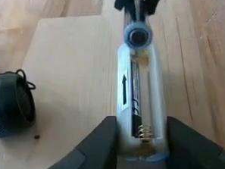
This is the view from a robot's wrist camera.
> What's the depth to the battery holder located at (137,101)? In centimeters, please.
About 9.8 cm.
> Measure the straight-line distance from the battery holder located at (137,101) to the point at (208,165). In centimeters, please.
About 4.0 cm apart.
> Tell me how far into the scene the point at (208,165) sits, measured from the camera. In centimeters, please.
That's 6.4 cm.
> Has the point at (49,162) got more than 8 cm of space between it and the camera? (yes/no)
Yes.
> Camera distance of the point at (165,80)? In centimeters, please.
I'd say 12.3 cm.
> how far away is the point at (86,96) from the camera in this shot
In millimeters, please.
Looks like 123 mm.
